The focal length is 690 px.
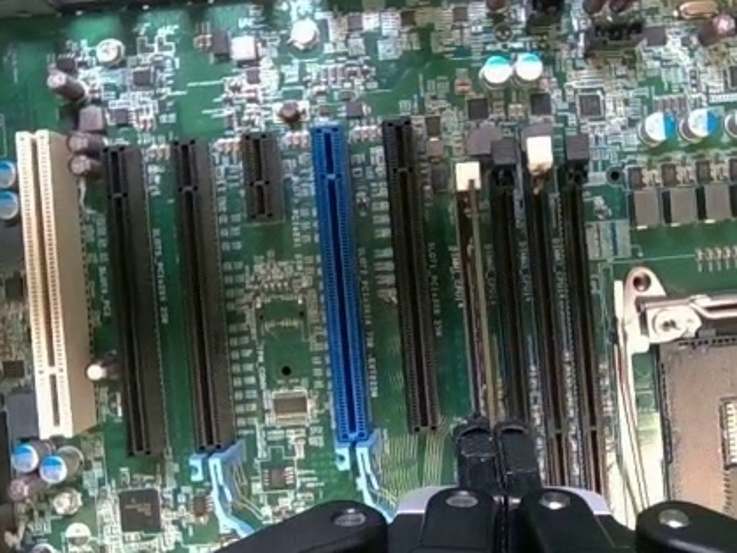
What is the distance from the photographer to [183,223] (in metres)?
0.202

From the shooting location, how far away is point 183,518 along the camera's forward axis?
21.4 centimetres

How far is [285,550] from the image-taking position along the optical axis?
9.6cm

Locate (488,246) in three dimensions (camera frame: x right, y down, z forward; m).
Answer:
(0.035, -0.009, 0.201)

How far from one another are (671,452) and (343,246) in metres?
0.113

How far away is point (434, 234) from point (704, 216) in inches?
3.11

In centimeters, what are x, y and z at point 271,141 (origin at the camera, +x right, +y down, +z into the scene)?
(-2.8, -3.9, 20.1)

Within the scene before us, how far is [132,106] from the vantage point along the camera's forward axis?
0.693 ft

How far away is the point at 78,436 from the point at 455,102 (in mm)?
150

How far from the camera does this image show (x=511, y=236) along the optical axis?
7.72 inches

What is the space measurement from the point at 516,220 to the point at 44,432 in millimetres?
144

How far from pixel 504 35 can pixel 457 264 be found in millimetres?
69

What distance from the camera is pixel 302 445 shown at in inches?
8.25

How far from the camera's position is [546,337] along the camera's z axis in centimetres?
19.7

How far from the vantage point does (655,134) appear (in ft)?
0.619

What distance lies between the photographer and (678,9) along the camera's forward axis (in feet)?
0.638

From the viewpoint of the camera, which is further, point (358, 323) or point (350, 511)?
point (358, 323)

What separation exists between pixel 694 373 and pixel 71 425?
17.7 cm

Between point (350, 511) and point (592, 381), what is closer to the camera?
point (350, 511)

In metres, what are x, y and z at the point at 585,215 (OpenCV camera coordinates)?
(0.064, -0.018, 0.199)
